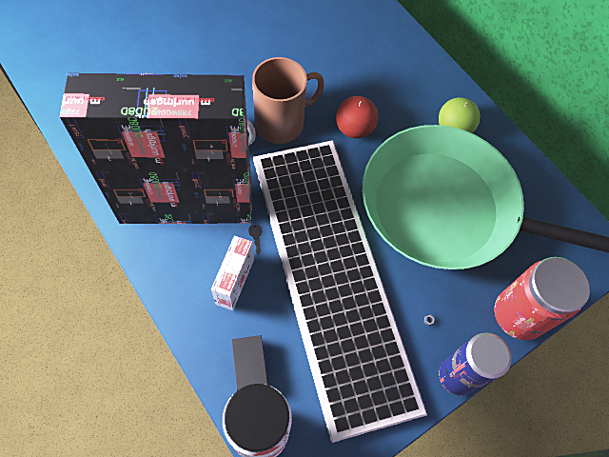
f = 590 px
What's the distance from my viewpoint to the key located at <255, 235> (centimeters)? Approx. 87.3 cm
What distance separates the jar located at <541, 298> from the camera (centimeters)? Approx. 71.3 cm
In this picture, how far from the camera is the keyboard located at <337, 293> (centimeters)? Approx. 82.7 cm
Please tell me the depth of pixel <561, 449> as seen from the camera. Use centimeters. Approx. 163.0 cm
